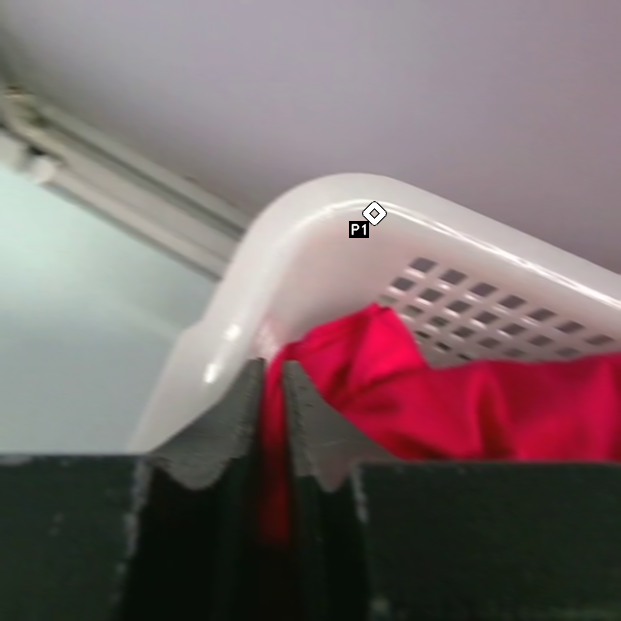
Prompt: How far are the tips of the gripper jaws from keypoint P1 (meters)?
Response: 0.056 metres

